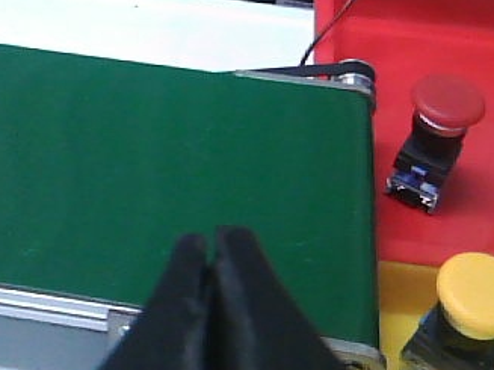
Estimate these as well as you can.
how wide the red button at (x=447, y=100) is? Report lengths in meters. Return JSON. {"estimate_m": 0.037}
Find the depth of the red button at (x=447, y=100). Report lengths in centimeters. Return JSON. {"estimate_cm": 39.0}
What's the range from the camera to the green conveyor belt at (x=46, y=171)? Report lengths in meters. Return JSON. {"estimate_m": 0.354}
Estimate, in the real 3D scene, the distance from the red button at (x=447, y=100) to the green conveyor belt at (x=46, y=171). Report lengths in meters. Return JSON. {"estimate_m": 0.208}
